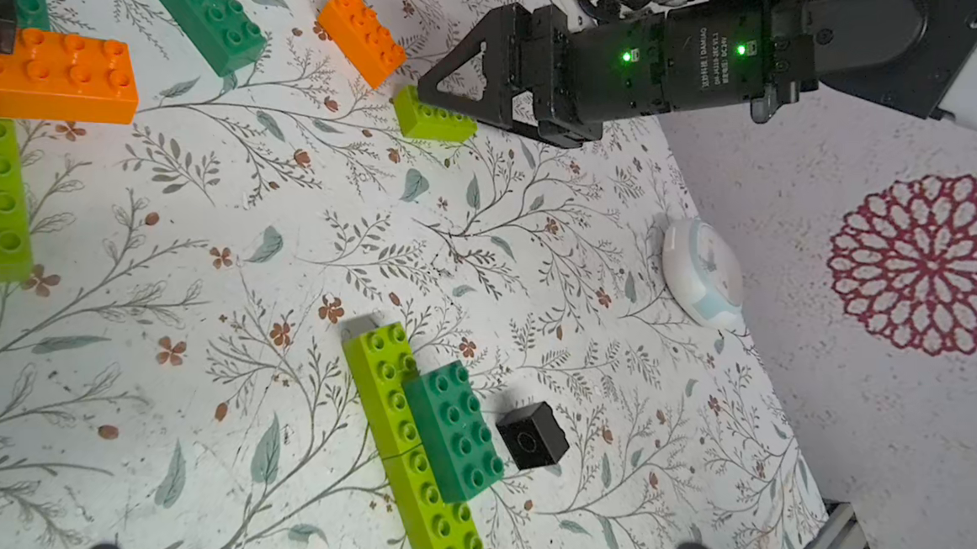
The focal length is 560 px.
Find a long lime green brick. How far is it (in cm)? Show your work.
Position in the image: (425, 122)
Endpoints: (393, 101), (461, 141)
Size in pixels = √((461 - 393)² + (141 - 101)²) = 79 px
Real size ≈ 6.1 cm
Depth = focal length · real size / size in pixels = 560 · 6.1 / 79 = 43.2 cm
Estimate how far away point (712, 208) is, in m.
0.730
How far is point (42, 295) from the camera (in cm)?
24.8
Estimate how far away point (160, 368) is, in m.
0.265
